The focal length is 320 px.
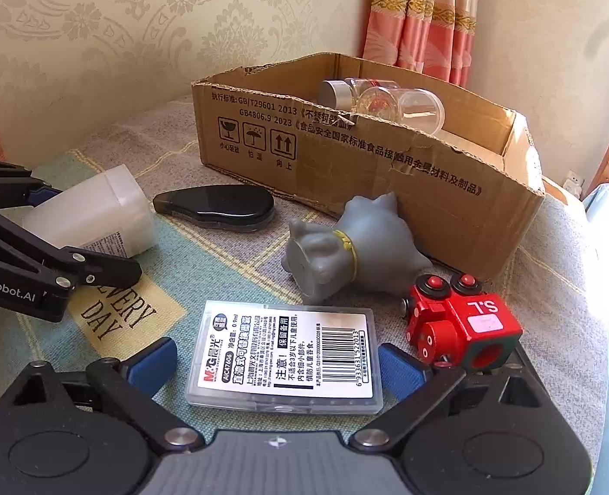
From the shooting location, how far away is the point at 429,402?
0.068m

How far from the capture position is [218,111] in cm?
22.1

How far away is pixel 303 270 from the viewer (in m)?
0.153

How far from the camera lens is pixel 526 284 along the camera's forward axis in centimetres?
20.3

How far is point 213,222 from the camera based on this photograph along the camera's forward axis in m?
0.216

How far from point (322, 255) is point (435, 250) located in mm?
91

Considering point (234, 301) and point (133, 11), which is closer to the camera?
point (234, 301)

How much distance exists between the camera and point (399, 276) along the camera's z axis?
16.3cm

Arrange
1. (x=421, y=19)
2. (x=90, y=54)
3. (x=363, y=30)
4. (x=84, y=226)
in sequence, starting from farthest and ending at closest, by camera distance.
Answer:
1. (x=363, y=30)
2. (x=421, y=19)
3. (x=90, y=54)
4. (x=84, y=226)

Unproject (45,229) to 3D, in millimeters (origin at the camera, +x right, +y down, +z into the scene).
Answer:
(-152, -14, 146)

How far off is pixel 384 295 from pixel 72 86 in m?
0.387

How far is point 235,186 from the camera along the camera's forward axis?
230mm

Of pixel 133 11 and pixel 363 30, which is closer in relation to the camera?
pixel 133 11

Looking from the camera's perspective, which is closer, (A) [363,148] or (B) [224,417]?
(B) [224,417]

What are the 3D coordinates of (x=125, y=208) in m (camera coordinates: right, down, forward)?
(-0.103, -0.024, 0.166)

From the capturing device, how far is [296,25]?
543 millimetres

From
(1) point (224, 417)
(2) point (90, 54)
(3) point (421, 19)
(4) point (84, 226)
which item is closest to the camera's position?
(1) point (224, 417)

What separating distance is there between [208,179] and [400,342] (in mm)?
191

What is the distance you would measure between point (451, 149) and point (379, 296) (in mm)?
93

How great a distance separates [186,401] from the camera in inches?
5.09

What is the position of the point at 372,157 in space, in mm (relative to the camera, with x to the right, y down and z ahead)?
(41, -53, 183)

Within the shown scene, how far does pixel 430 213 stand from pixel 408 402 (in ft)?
0.454

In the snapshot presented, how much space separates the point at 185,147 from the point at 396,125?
0.213 m
